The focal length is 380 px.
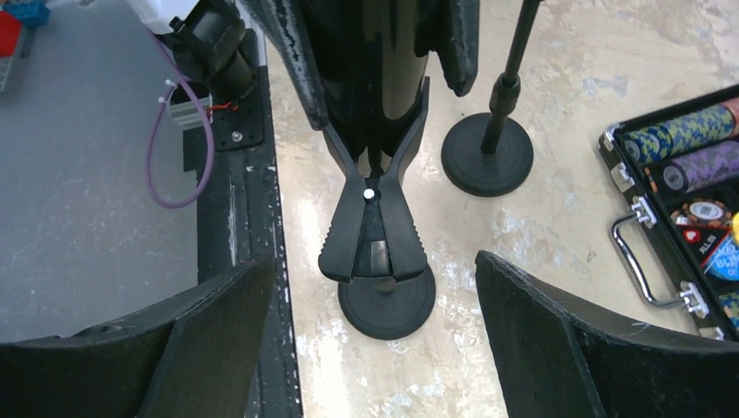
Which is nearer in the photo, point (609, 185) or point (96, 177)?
point (609, 185)

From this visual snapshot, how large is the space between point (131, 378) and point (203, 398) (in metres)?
0.029

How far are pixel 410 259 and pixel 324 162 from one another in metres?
0.380

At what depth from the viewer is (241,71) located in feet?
1.651

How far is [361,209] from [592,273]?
375mm

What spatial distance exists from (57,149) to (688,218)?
822 mm

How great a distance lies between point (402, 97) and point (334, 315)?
352 millimetres

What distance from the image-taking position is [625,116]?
0.465 meters

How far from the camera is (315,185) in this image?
0.489 metres

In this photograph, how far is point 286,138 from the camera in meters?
0.516

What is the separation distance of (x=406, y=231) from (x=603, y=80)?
48.1cm

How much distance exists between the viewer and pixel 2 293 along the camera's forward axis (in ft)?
1.598

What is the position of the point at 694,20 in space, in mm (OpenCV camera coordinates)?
(420, -256, 494)

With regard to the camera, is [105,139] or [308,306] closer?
[308,306]

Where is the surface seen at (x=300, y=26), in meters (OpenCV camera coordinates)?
(-0.018, -0.045, 0.090)

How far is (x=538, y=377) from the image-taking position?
0.309 feet

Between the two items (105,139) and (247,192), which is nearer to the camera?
(247,192)

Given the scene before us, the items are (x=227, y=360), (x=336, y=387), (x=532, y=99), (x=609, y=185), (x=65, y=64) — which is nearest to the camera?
(x=227, y=360)

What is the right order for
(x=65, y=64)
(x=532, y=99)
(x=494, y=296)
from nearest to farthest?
(x=494, y=296)
(x=532, y=99)
(x=65, y=64)

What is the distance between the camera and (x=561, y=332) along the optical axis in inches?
3.23

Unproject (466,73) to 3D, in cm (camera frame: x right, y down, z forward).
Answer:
(2.4, -3.8, 10.1)

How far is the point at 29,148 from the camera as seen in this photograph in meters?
0.555

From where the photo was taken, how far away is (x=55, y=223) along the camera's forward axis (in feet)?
1.676
